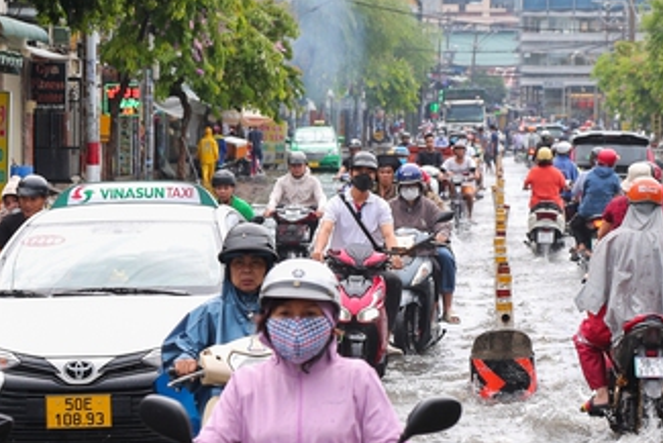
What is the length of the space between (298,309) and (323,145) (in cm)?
5414

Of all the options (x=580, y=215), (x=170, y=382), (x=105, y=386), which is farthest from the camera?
(x=580, y=215)

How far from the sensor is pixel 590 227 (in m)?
23.2

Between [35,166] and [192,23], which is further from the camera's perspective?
[35,166]

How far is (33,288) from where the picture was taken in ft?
37.3

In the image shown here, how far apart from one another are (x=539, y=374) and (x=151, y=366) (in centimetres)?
523

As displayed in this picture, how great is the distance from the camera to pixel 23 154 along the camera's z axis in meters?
43.9

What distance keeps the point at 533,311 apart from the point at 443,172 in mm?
15178

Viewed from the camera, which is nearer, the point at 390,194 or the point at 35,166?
the point at 390,194

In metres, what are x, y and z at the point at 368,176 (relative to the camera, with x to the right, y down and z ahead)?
(0.30, -0.37, 15.29)

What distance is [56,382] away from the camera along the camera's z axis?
1029 cm

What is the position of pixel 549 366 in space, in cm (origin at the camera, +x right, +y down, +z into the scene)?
(181, 120, 1535)

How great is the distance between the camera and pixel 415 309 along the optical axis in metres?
16.0

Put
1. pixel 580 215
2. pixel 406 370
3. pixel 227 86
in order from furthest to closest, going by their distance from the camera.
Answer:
pixel 227 86 > pixel 580 215 > pixel 406 370

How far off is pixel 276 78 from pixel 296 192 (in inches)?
1152

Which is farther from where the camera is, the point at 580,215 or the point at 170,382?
the point at 580,215

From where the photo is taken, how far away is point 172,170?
53.3 m

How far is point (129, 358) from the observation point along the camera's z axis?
34.0ft

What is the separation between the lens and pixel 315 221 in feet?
61.9

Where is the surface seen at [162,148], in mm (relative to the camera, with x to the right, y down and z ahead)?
(-4834, -2092, 53477)

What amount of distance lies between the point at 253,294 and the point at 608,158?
47.1 ft

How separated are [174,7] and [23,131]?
1597cm

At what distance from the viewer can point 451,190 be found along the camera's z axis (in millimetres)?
35114
